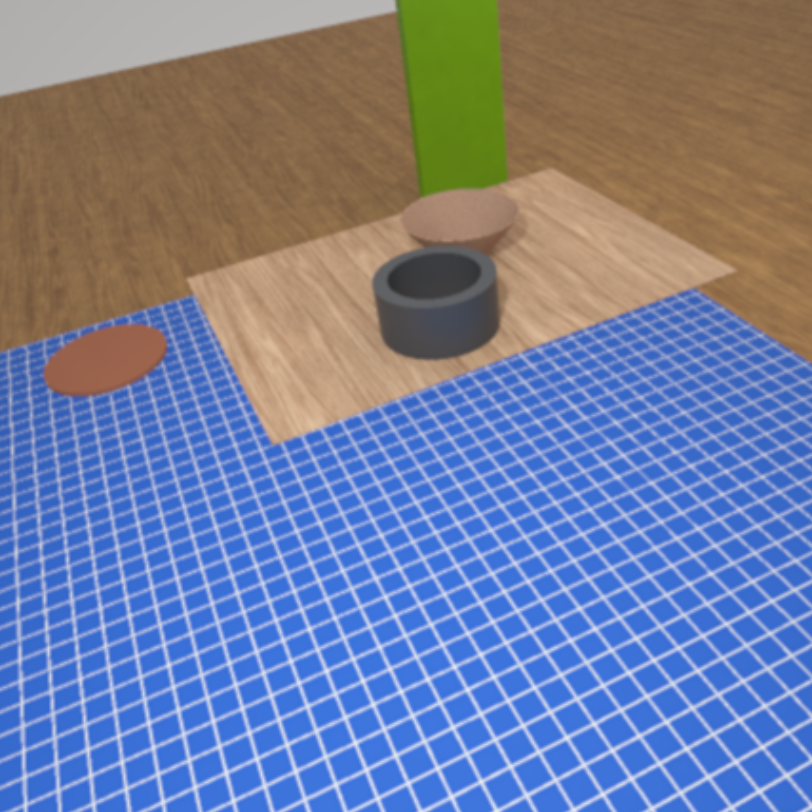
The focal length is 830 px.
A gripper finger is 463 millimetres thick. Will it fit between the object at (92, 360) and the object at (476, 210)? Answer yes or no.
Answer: No.
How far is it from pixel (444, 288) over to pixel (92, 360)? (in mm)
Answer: 304
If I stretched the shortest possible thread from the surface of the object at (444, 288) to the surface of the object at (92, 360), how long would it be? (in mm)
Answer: 184
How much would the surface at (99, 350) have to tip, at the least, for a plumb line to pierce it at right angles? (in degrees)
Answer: 0
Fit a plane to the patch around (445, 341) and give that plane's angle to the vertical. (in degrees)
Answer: 0
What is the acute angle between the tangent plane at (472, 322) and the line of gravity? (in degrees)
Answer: 0
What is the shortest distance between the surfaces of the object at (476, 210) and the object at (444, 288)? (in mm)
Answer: 21
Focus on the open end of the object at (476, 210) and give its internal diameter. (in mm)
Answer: 108
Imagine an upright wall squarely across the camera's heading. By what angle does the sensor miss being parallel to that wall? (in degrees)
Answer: 37
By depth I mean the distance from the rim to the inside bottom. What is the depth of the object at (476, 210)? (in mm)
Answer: 39
